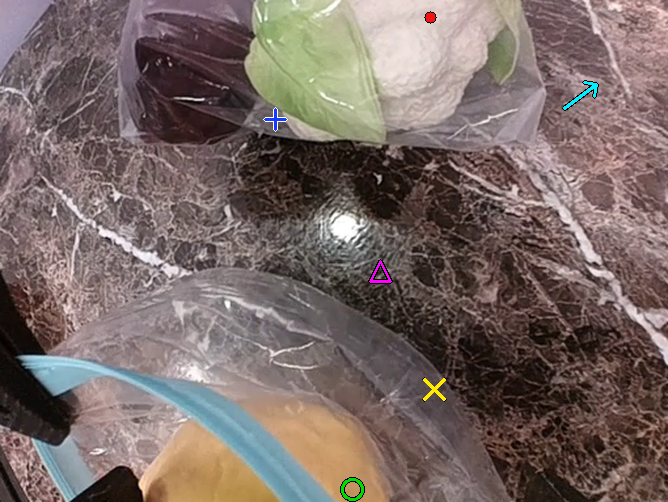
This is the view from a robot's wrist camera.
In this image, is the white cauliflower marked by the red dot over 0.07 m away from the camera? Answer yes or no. Yes
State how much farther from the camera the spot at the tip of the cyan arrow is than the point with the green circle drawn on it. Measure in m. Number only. 0.093
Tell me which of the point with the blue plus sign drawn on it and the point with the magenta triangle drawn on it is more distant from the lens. point with the magenta triangle drawn on it
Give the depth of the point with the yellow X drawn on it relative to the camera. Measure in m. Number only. 0.175
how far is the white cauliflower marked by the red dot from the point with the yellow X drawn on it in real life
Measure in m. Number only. 0.140
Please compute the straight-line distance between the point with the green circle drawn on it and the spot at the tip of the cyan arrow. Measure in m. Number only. 0.206
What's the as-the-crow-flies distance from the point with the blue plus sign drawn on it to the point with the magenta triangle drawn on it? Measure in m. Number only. 0.079
